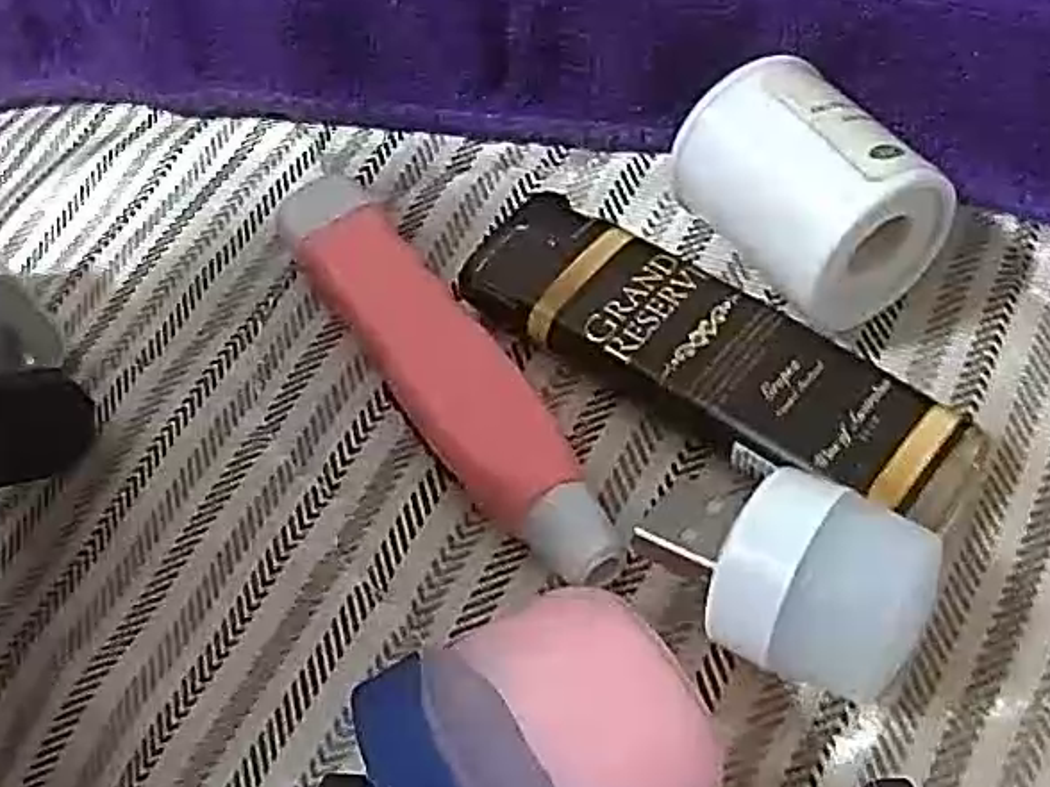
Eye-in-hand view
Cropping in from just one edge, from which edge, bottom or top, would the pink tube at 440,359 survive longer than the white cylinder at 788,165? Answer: top
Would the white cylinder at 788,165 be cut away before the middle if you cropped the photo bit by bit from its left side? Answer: no
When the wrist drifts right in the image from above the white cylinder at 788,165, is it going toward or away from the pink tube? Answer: away from
